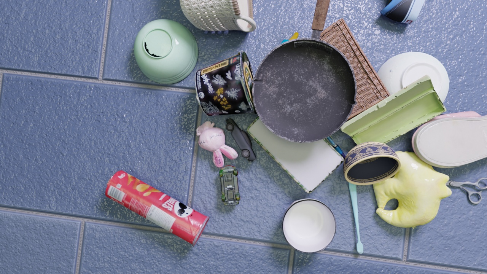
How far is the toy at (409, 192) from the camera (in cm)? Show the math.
Edges: (429, 165), (387, 223)
Actual span parallel to the image plane ≈ 15.4 cm
Apparent span = √((429 − 387)² + (223 − 165)²) = 72 px
Focal length ≈ 350 px
Depth = focal length × actual span ÷ apparent span = 350 × 15.4 ÷ 72 = 74.9 cm
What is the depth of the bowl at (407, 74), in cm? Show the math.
Edges: (377, 72), (449, 82)
Actual span parallel to the image plane ≈ 15.7 cm
Apparent span = √((449 − 377)² + (82 − 72)²) = 73 px
Depth = focal length × actual span ÷ apparent span = 350 × 15.7 ÷ 73 = 75.3 cm
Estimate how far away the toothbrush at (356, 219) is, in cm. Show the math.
Edges: (352, 184), (360, 254)
Actual span parallel to the image plane ≈ 15.9 cm
Apparent span = √((360 − 352)² + (254 − 184)²) = 70 px
Depth = focal length × actual span ÷ apparent span = 350 × 15.9 ÷ 70 = 79.5 cm
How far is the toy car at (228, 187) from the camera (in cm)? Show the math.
Edges: (227, 165), (231, 205)
Actual span parallel to the image plane ≈ 9.2 cm
Apparent span = √((231 − 227)² + (205 − 165)²) = 40 px
Depth = focal length × actual span ÷ apparent span = 350 × 9.2 ÷ 40 = 80.5 cm
